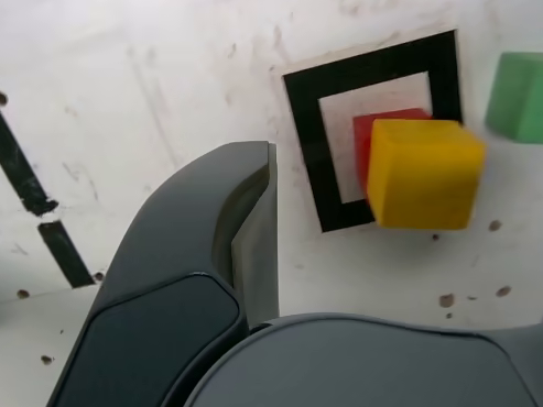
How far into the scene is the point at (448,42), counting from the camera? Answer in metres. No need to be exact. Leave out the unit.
0.24
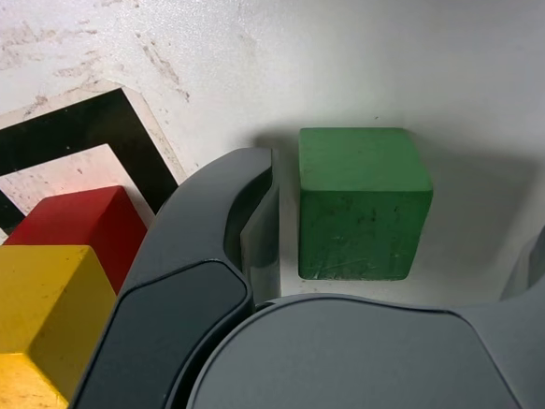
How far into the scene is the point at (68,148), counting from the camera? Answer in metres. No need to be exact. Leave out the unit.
0.15
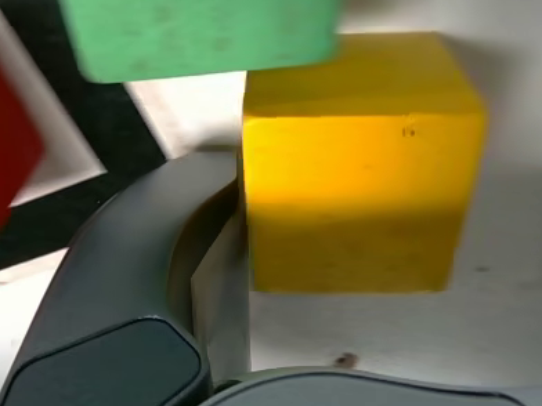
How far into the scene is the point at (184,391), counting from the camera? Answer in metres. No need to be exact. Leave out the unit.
0.07
